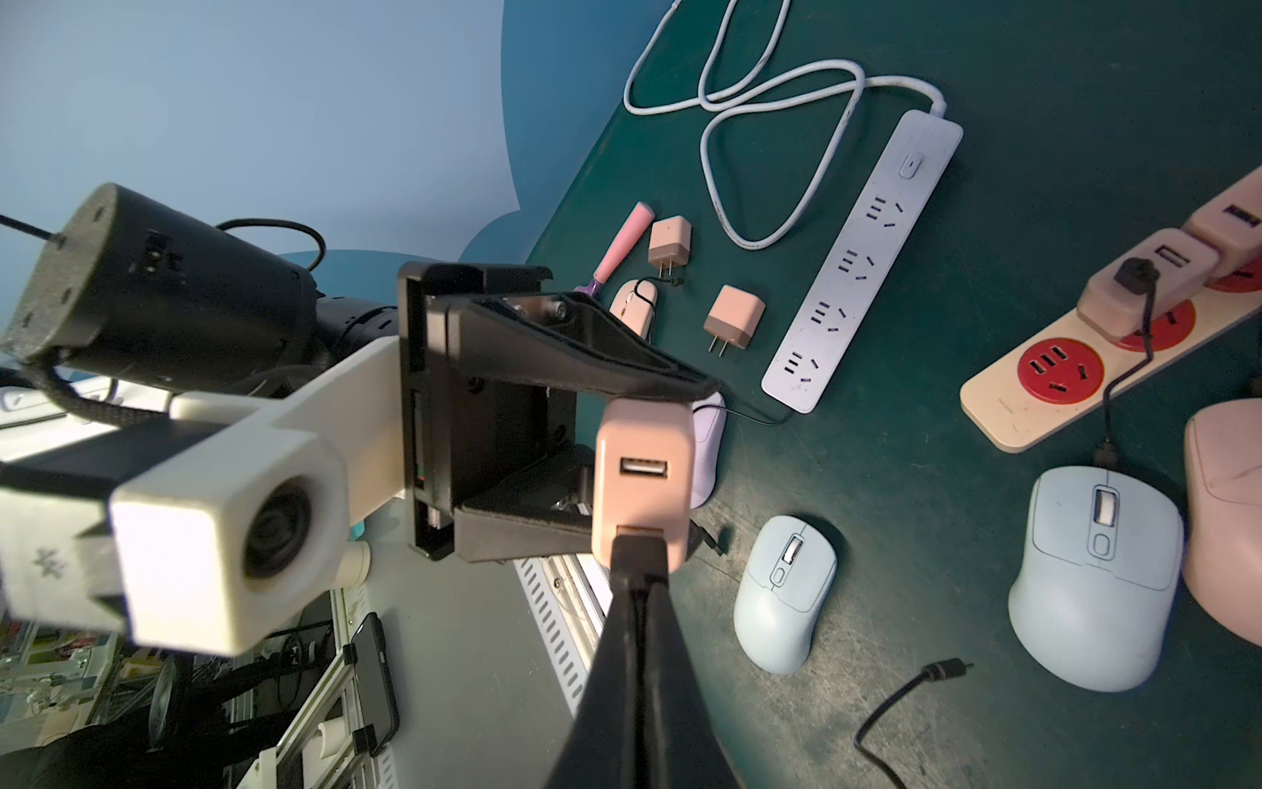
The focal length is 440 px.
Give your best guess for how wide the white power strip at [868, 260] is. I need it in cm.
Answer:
4.5 cm
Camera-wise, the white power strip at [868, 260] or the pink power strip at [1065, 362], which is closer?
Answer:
the pink power strip
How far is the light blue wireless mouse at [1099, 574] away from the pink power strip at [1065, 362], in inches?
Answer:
4.3 in
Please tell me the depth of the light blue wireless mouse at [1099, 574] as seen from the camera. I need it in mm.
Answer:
229 mm
